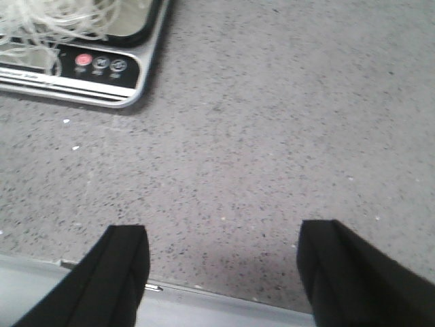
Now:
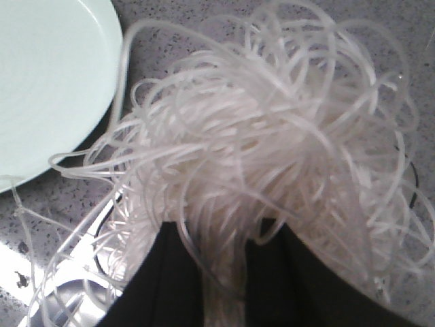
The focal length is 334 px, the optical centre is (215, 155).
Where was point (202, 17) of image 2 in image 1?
out of view
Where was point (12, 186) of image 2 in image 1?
out of view
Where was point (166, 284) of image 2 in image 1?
on the gripper
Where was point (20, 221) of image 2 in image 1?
out of view
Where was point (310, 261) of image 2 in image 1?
on the gripper
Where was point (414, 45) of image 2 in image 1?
out of view
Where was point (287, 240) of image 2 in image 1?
on the gripper
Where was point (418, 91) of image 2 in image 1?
out of view
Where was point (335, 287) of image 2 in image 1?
on the gripper
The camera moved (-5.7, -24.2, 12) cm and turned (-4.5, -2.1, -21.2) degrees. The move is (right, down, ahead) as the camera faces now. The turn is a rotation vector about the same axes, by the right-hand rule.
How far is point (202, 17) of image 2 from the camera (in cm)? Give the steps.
Match in image 1: out of view, so can't triangulate
Depth ~ 24.9 cm
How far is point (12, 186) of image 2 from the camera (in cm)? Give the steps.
Match in image 1: out of view, so can't triangulate
Depth ~ 17.4 cm
